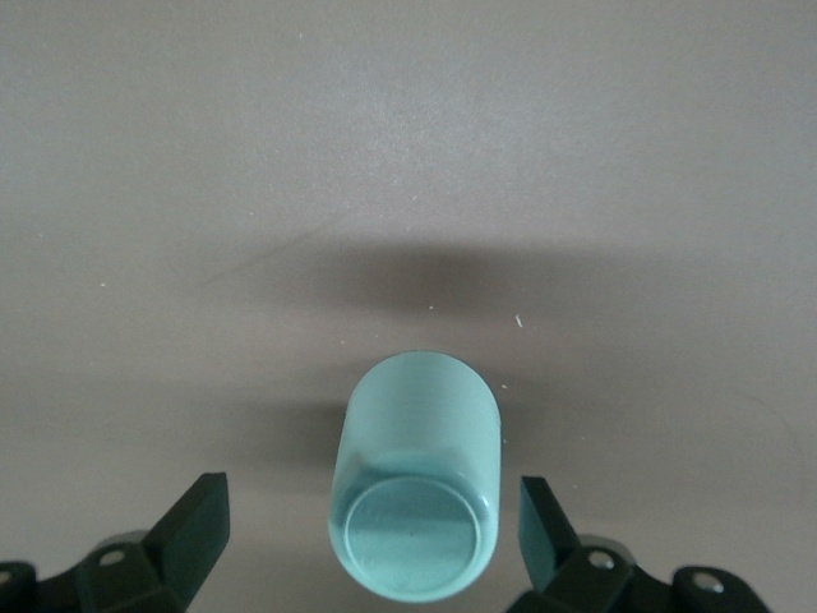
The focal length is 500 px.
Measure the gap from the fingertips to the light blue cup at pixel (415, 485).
0.8in.
